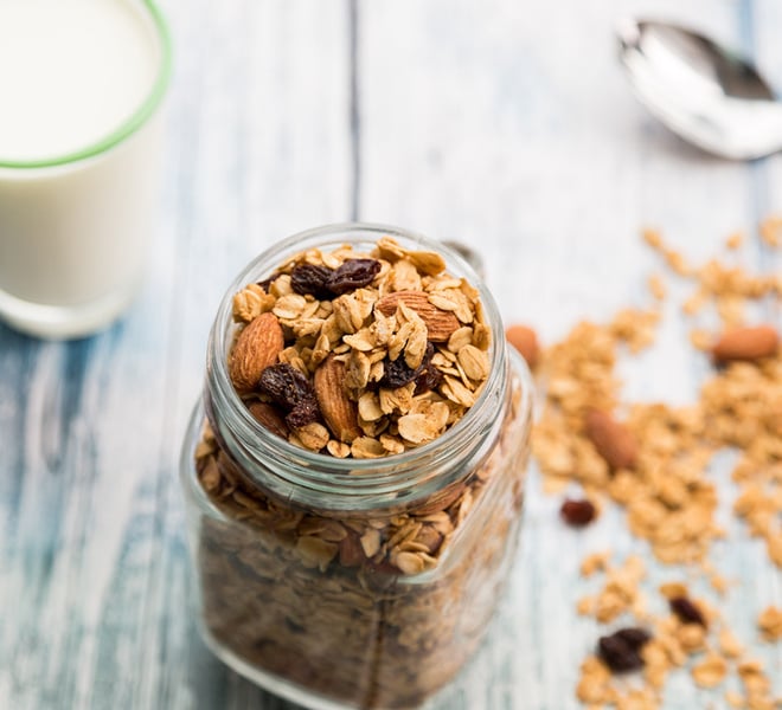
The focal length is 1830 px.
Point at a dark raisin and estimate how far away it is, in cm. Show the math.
Position in the image: (352, 275)
Opposite edges: (326, 286), (379, 263)
Span in pixels = sqrt((379 - 326)**2 + (286 - 263)**2) = 58 px
True span ~ 1.4 cm
Depth = focal length * true span / span in pixels = 1830 * 1.4 / 58 = 44.2 cm
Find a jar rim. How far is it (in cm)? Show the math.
Position in the image: (352, 466)
Opposite edges: (226, 291), (468, 447)
Span in pixels = sqrt((468 - 226)**2 + (447 - 291)**2) = 288 px
True span ~ 6.7 cm
Depth = focal length * true span / span in pixels = 1830 * 6.7 / 288 = 42.6 cm
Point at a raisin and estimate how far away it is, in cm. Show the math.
Position in the image: (286, 385)
Opposite edges: (261, 373), (313, 399)
Span in pixels = sqrt((313 - 261)**2 + (399 - 373)**2) = 58 px
True span ~ 1.3 cm
Depth = focal length * true span / span in pixels = 1830 * 1.3 / 58 = 41.0 cm
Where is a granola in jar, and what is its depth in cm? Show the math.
Position in the image: (357, 470)
Opposite edges: (339, 704), (371, 228)
Span in pixels = sqrt((371 - 339)**2 + (704 - 228)**2) = 477 px
True span ~ 11.5 cm
Depth = focal length * true span / span in pixels = 1830 * 11.5 / 477 = 44.1 cm
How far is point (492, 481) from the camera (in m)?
0.461
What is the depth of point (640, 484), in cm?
58.3
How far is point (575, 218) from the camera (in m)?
0.637
